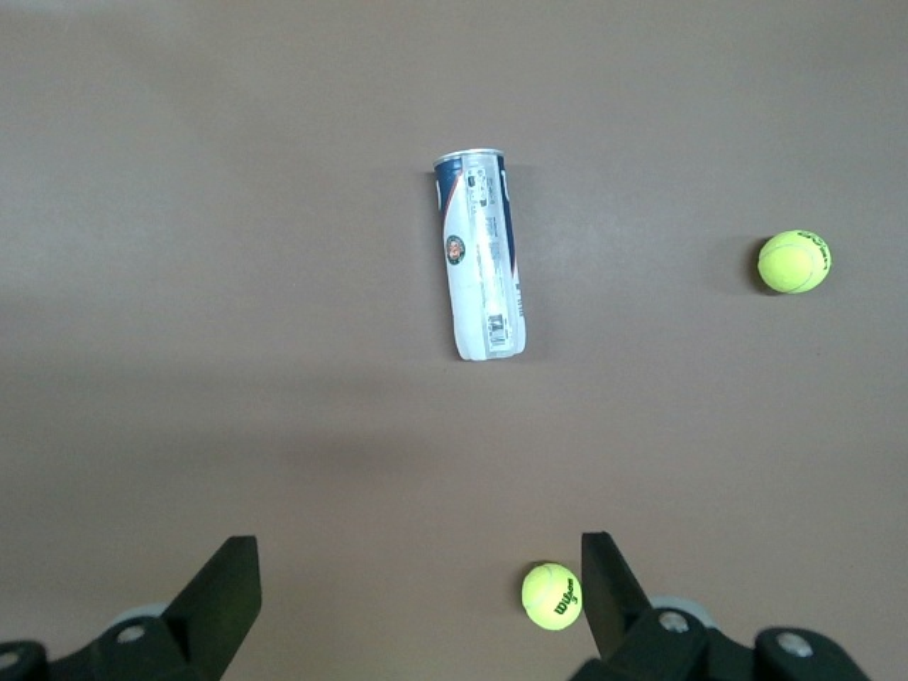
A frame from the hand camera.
Question: Fingertips to the can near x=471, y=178: how far (centimeters)? Digits only.
Answer: 43.9

